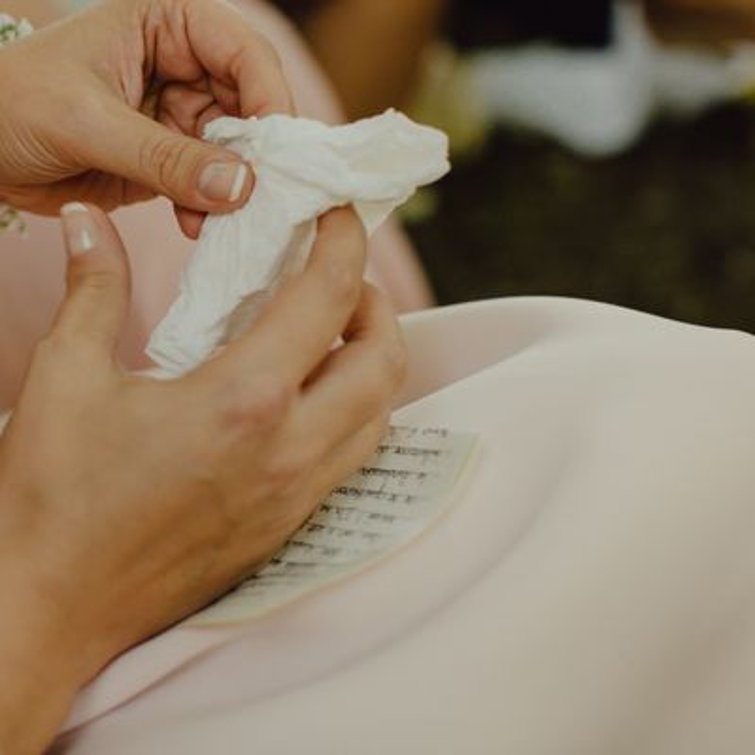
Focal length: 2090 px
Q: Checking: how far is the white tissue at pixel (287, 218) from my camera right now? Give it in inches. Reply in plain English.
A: The white tissue at pixel (287, 218) appears at a camera distance of 22.2 inches.
